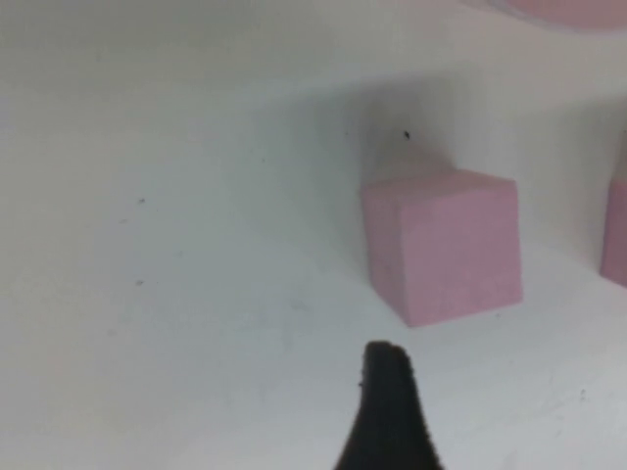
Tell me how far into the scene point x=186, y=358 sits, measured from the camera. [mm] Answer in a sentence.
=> In camera coordinates, point x=186, y=358 has a depth of 185 mm.
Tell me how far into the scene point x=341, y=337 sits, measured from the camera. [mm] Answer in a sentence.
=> Seen from the camera, point x=341, y=337 lies at a depth of 198 mm.
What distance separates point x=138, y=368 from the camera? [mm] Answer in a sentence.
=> Relative to the camera, point x=138, y=368 sits at a depth of 182 mm.
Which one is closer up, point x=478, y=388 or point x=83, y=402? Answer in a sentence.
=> Point x=478, y=388 and point x=83, y=402 differ in depth, and the closer of them is point x=83, y=402.
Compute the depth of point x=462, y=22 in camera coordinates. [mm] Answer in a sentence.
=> The z-distance from the camera to point x=462, y=22 is 188 mm.
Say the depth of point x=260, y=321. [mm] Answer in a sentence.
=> The camera depth at point x=260, y=321 is 190 mm.
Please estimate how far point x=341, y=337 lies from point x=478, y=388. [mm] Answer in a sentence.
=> Point x=341, y=337 and point x=478, y=388 are 56 mm apart.
